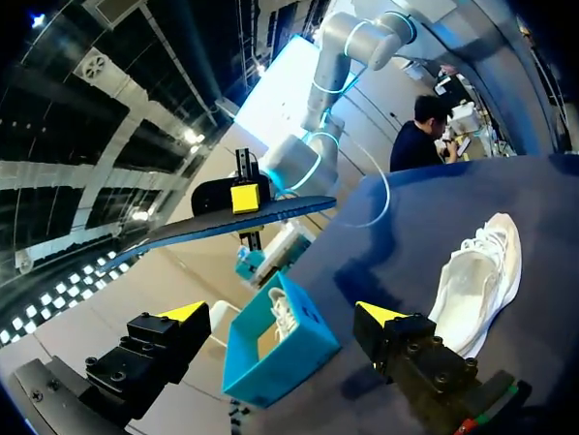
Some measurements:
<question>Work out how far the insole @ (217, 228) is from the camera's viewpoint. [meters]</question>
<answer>0.133 m</answer>
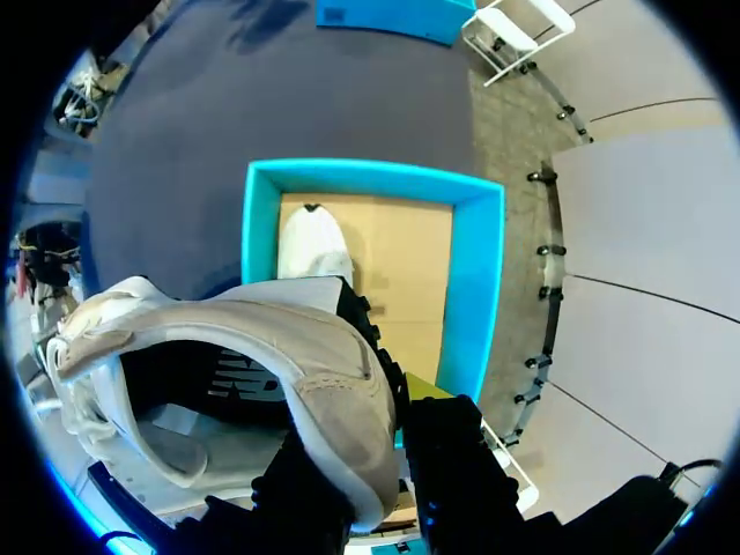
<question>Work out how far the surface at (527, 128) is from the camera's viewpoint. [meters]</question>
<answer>1.225 m</answer>
